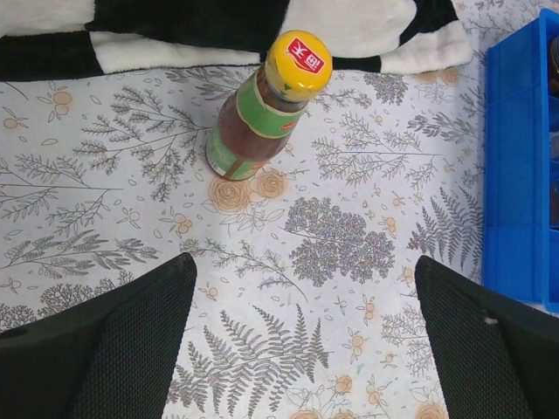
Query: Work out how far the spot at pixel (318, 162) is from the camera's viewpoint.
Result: 389 mm.
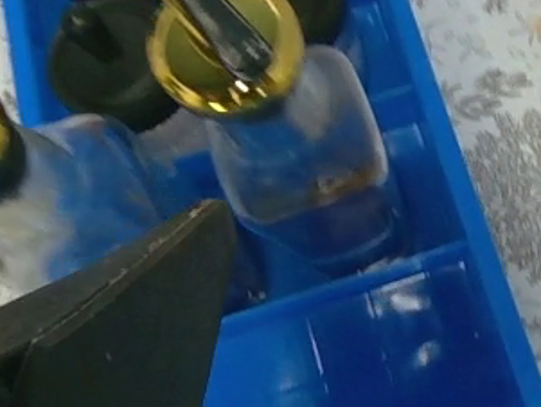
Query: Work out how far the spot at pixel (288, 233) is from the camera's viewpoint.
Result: 274 mm.
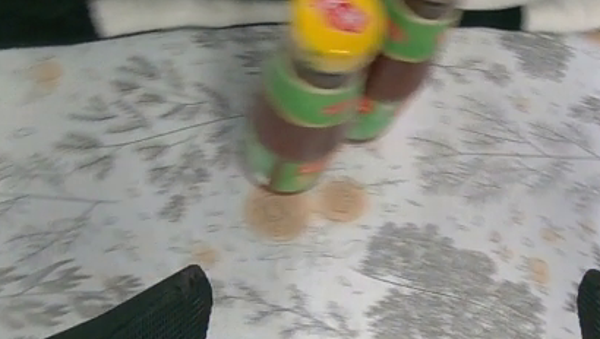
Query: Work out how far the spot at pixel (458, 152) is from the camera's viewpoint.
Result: 420 mm.
